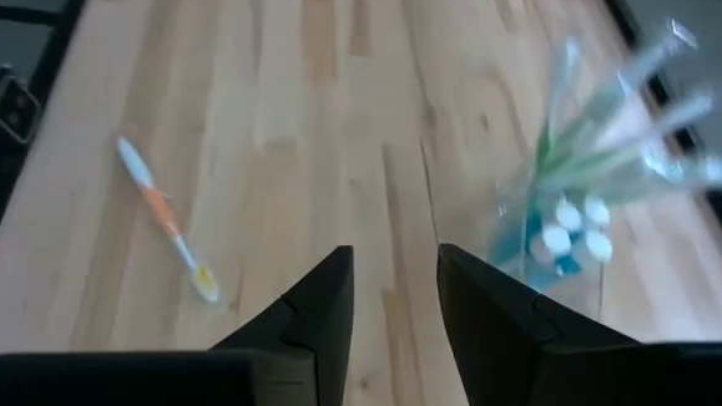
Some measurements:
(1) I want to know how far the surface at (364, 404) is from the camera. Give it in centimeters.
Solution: Approx. 31.0 centimeters
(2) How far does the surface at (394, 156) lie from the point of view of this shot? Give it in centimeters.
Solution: Approx. 42.2 centimeters
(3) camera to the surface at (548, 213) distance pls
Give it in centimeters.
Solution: Approx. 31.8 centimeters
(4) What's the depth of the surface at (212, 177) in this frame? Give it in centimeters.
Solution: Approx. 37.1 centimeters
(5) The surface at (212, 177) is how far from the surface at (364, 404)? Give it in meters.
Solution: Approx. 0.232 meters
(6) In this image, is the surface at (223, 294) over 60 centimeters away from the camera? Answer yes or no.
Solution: No
